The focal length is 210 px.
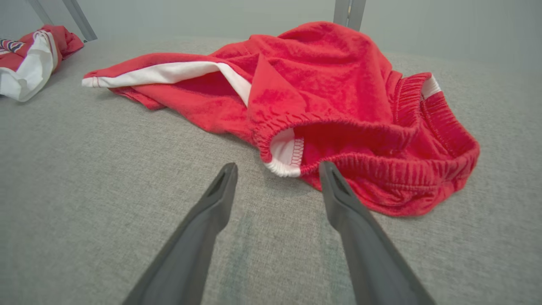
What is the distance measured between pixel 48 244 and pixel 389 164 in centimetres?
22.7

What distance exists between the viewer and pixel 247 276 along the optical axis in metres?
0.113

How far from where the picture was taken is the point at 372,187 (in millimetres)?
129

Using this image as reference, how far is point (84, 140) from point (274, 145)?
190 mm

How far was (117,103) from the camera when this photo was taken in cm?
22.9

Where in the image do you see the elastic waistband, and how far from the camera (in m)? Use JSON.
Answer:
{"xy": [366, 128], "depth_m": 0.129}

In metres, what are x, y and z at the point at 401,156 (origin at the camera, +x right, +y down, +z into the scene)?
(0.088, 0.003, 0.140)

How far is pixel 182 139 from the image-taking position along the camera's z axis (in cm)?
18.2

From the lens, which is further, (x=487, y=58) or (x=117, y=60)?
(x=487, y=58)

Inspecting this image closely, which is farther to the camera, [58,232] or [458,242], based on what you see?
[58,232]

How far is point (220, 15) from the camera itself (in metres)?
0.635

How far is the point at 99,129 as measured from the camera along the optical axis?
0.202 meters

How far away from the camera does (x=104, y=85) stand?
219 millimetres

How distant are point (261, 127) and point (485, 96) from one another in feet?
0.792

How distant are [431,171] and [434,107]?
7.0 cm

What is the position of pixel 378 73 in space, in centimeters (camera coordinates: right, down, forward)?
(8.6, -6.2, 16.4)

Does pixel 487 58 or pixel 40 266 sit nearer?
pixel 40 266

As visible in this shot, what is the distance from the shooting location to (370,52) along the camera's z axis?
0.563ft
